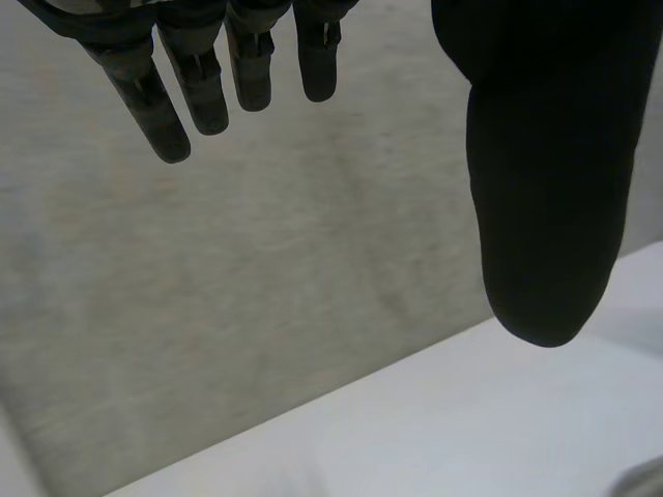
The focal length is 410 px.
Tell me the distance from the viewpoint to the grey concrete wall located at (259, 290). about 653 mm
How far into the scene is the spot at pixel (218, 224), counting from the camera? about 628 mm
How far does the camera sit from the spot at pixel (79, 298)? about 589 mm
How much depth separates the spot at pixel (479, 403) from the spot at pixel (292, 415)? about 106 mm
